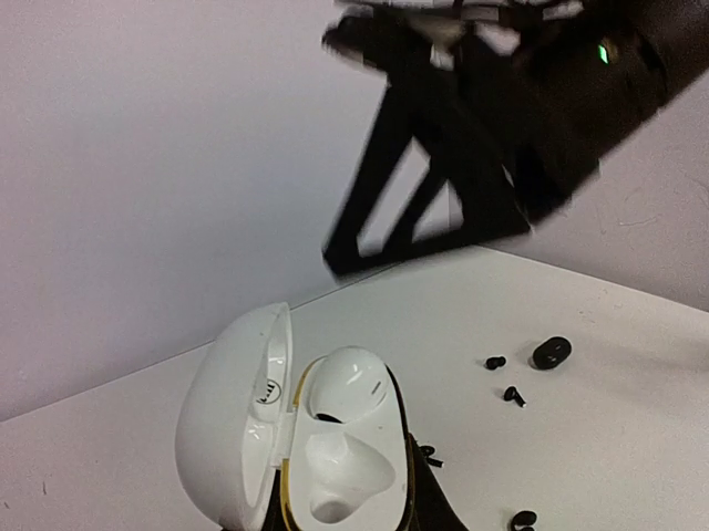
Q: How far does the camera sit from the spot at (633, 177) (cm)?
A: Approximately 56.3cm.
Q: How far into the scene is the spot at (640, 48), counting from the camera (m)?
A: Approximately 0.091m.
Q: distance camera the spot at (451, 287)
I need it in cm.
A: Approximately 70.0cm.
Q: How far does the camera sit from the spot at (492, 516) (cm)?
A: Approximately 26.5cm.
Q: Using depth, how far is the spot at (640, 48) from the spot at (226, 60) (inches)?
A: Approximately 22.9in.
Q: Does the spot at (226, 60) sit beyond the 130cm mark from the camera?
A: No.
